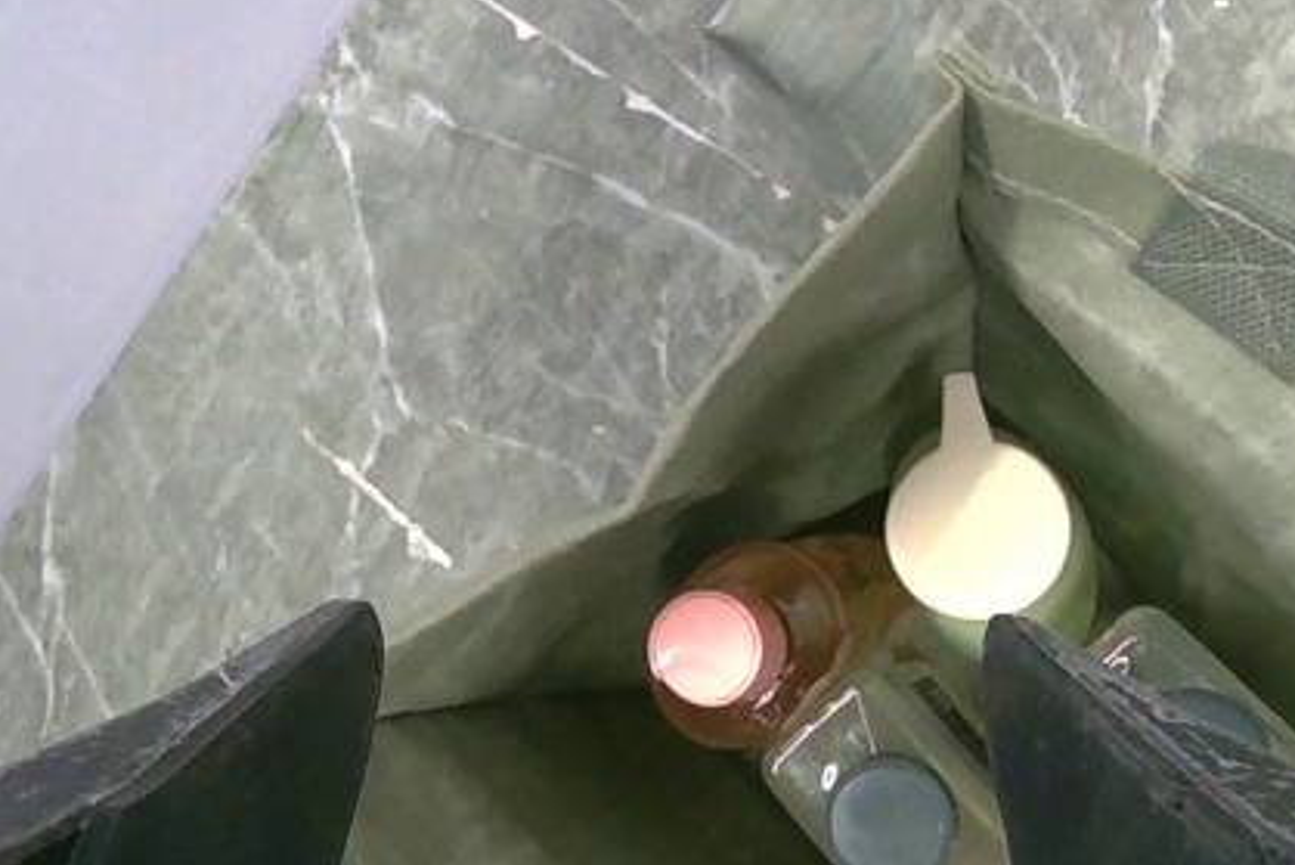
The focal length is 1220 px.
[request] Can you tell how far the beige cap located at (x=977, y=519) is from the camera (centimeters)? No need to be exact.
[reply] Depth: 32 cm.
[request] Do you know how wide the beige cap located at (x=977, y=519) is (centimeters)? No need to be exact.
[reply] I'd put it at 5 cm.
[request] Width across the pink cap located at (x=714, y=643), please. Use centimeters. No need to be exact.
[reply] About 4 cm across.
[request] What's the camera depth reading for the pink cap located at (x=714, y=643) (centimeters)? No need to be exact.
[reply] 31 cm.
